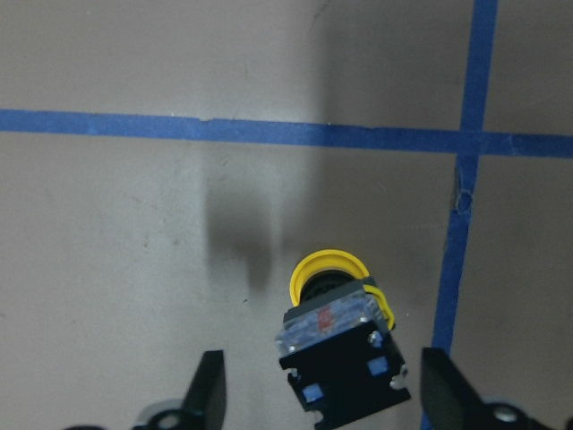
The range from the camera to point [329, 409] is 5.1in.
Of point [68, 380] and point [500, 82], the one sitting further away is point [68, 380].
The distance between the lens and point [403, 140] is 7.3in.
